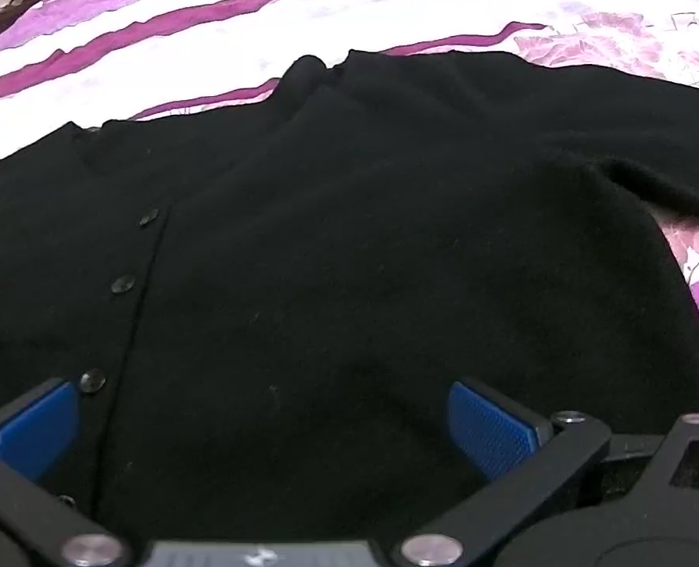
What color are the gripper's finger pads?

The gripper's finger pads are blue.

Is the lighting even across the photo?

No, the patterned fabric at the top looks bright and washed out, while the garment is quite dark.

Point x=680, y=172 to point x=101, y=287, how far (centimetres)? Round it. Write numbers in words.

Twenty-seven centimetres

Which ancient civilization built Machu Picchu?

The Inca

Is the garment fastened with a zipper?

No, it has buttons.

